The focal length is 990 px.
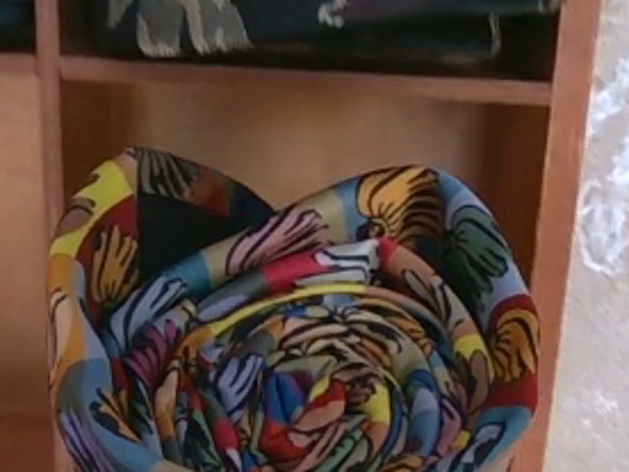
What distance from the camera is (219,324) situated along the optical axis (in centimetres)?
13.1

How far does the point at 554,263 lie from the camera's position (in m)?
0.17

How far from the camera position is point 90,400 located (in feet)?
0.34

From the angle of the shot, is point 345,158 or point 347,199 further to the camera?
point 345,158

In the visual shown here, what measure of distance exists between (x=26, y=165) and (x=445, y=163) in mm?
89

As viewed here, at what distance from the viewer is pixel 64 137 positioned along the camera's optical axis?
6.63 inches

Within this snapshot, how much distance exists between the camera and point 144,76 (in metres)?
0.16

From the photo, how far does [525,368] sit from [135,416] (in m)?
0.05

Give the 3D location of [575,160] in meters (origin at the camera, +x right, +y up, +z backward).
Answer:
(0.044, 0.013, -0.167)

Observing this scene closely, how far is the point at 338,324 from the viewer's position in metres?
0.13

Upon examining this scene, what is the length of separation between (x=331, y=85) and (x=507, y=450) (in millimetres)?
80

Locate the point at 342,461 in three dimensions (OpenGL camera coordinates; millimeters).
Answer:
(3, -27, -114)

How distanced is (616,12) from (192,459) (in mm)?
142

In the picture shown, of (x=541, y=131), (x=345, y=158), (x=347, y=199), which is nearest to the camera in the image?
(x=347, y=199)

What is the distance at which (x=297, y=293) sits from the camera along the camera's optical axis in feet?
0.45

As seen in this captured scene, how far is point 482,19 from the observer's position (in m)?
0.14

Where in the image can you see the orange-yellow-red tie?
[297,370]
